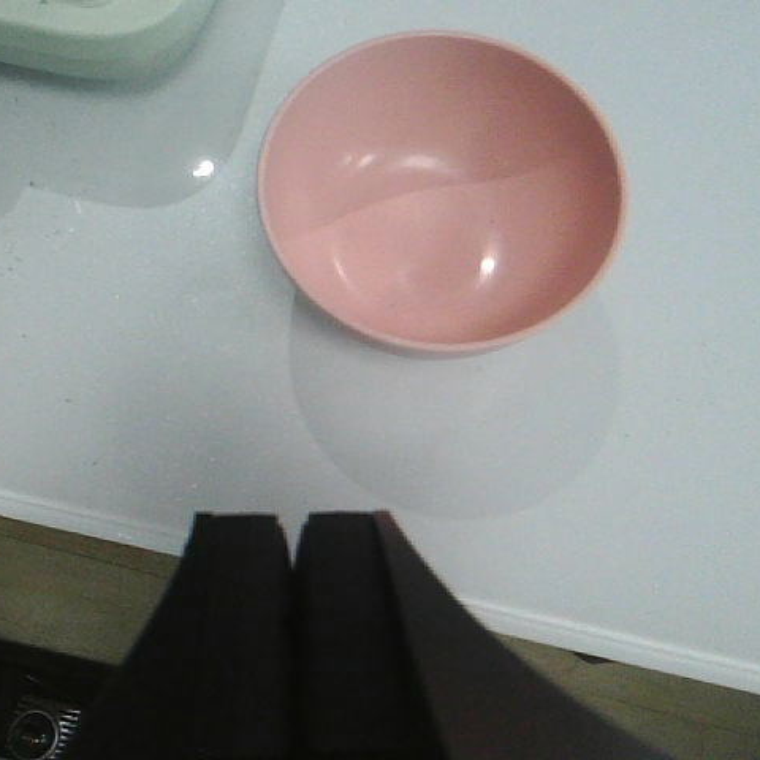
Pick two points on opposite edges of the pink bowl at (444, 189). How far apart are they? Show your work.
Actual span ≈ 13.8 cm
Edge pixels: (258, 191), (623, 191)
Span in the image = 623 − 258 = 365 px
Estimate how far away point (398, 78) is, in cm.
32.6
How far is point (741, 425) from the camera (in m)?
0.315
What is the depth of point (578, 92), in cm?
29.8
